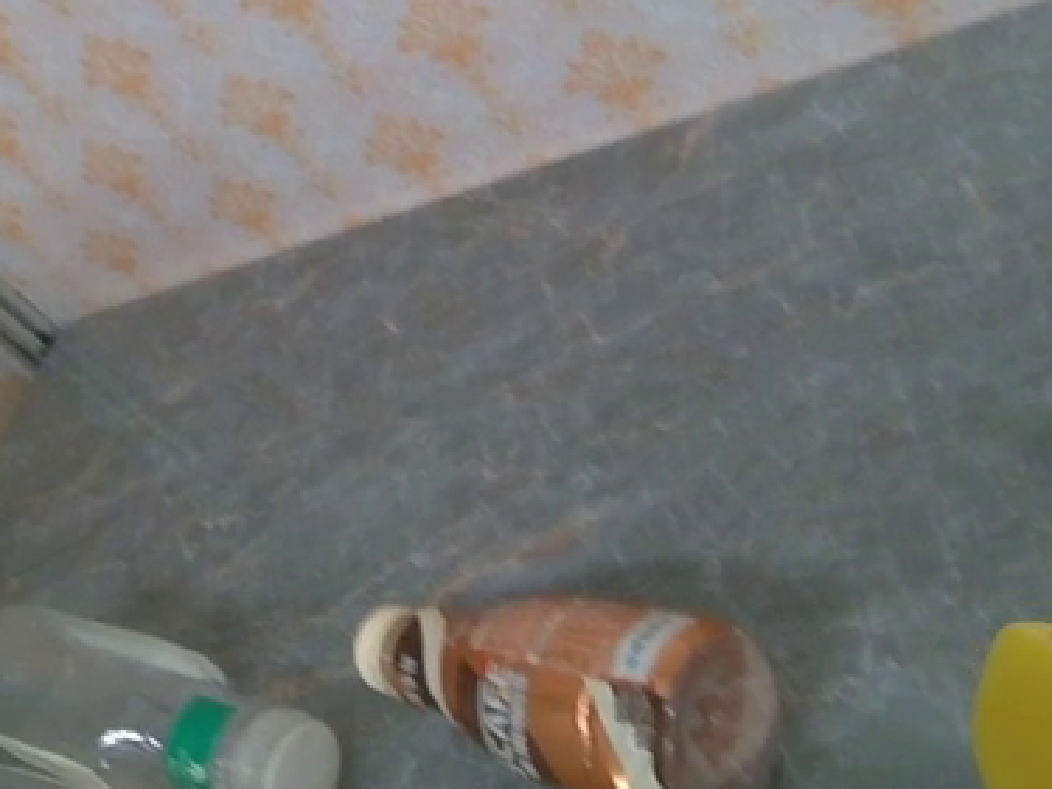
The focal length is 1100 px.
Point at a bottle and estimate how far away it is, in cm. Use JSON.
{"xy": [615, 703], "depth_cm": 30.9}
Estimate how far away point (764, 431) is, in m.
0.418
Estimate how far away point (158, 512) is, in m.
0.622
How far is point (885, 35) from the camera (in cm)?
52.6
